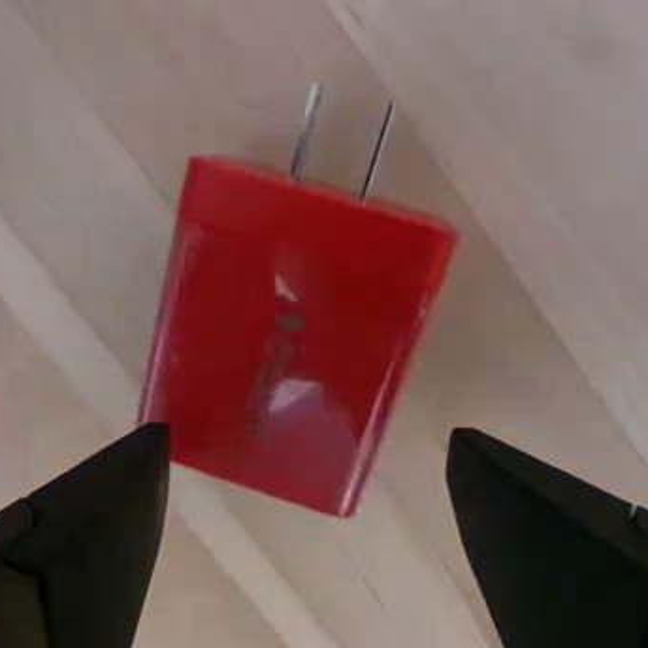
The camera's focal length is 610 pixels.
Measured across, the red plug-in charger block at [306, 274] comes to 1.7 in.
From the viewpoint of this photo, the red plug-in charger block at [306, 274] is 4.0 in away.
